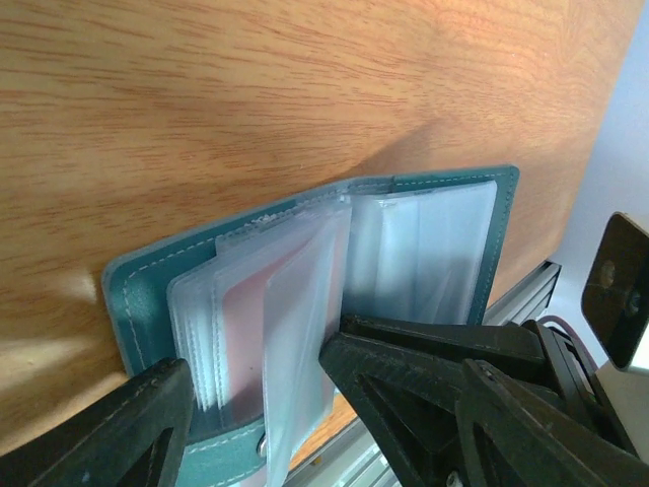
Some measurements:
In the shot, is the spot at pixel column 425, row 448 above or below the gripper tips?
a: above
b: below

b

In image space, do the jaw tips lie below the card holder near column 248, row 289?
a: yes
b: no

a

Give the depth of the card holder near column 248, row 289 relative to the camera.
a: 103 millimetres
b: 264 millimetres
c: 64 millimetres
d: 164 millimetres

a

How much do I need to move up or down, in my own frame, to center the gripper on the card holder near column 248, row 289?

16 millimetres up

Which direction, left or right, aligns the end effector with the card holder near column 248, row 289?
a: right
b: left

b

